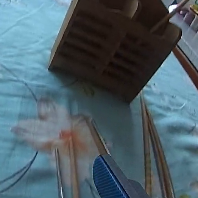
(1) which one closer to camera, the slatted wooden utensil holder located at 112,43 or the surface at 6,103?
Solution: surface at 6,103
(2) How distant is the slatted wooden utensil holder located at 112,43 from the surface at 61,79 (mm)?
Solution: 83
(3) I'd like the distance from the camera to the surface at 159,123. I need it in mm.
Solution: 371
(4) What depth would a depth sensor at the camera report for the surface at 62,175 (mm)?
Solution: 209
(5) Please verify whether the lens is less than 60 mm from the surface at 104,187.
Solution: nope
